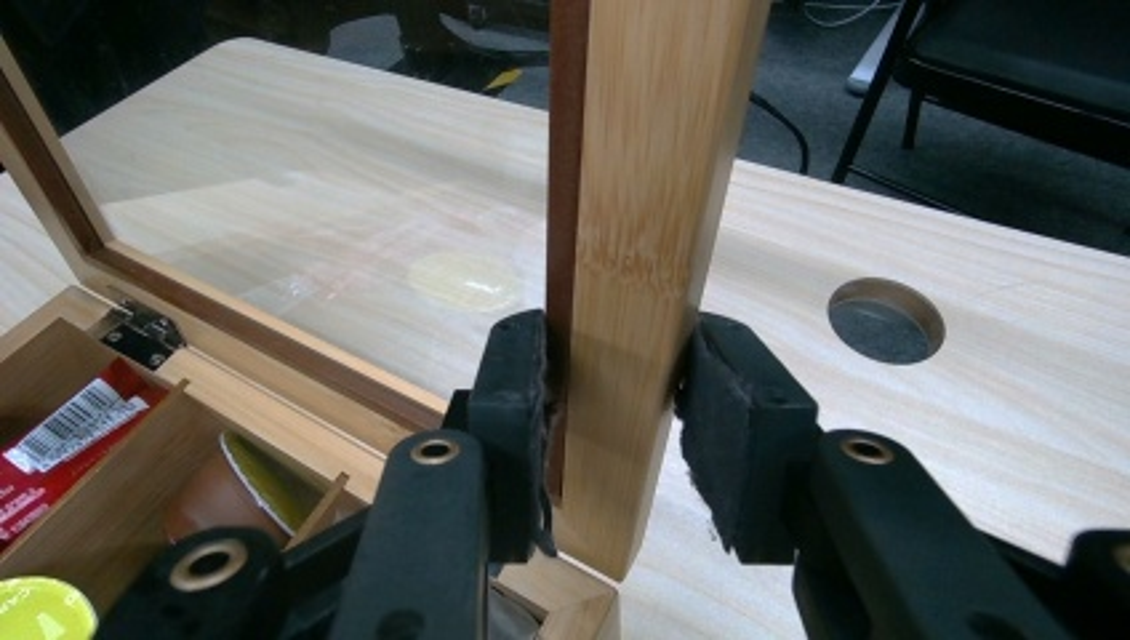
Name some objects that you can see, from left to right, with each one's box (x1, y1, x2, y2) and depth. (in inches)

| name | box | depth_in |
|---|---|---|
| red packet | [0, 357, 165, 549] | 7.3 |
| black chair | [832, 0, 1130, 208] | 28.3 |

